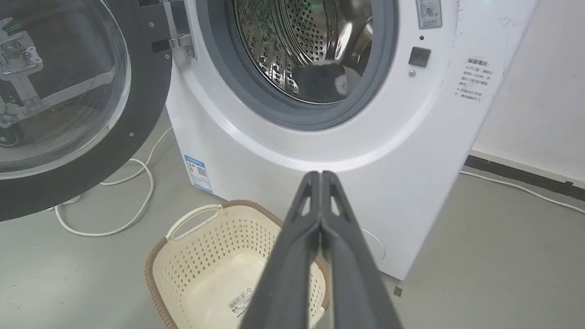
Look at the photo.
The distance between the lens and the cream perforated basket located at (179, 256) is 55.6 centimeters.
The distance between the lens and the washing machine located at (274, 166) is 57.7 centimeters.
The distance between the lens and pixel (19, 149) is 36.3 centimeters.
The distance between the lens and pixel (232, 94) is 55.1 centimeters.
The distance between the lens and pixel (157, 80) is 50.4 centimeters.
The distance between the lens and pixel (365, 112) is 41.9 centimeters.
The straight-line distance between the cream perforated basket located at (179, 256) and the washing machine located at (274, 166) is 25.6 centimeters.
